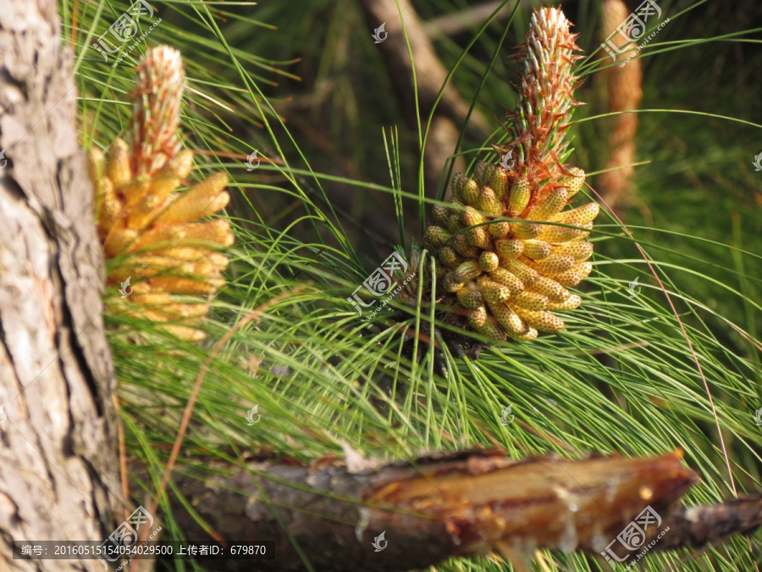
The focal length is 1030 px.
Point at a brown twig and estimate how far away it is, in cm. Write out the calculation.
Position in the image: (199, 384)
Opposite edges: (140, 539), (306, 282)
Span in the image = sqrt((306 - 140)^2 + (539 - 282)^2) = 306 px
True span: about 7.7 cm
Distance = focal length * true span / span in the image = 1030 * 7.7 / 306 = 25.9 cm
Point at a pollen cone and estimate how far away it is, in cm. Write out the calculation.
Position in the image: (526, 191)
Opposite edges: (495, 336), (559, 11)
Span in the image = sqrt((559 - 495)^2 + (336 - 11)^2) = 331 px
True span: about 10.5 cm
Distance = focal length * true span / span in the image = 1030 * 10.5 / 331 = 32.7 cm
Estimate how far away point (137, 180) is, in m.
0.277
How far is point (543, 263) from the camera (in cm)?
32.7
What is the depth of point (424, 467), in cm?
25.9
